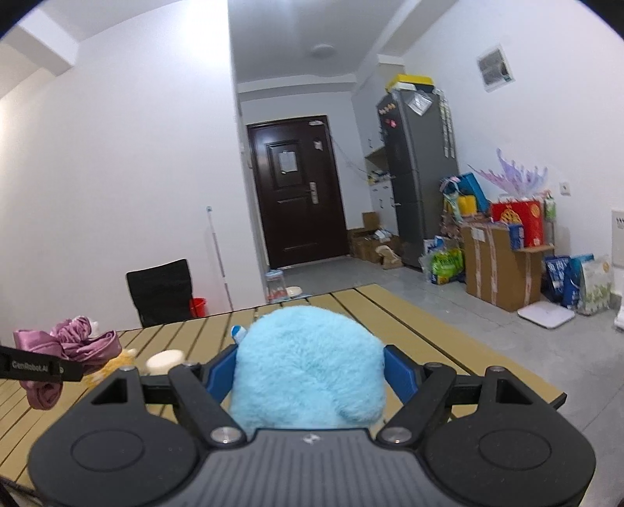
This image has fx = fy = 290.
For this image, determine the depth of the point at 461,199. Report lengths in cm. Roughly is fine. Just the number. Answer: 211
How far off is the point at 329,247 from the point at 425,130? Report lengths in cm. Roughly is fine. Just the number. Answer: 222
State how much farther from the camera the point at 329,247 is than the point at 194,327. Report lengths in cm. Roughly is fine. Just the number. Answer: 357
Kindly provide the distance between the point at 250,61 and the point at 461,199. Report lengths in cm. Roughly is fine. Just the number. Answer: 299
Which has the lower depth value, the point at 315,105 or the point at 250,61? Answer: point at 250,61
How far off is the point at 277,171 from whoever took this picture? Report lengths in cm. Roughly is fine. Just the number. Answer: 387
